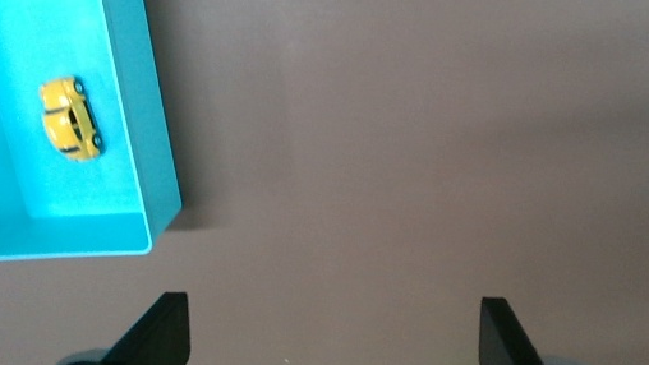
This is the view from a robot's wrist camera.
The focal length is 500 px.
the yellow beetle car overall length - 100 mm.
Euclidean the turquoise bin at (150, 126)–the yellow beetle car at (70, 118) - 115 mm.
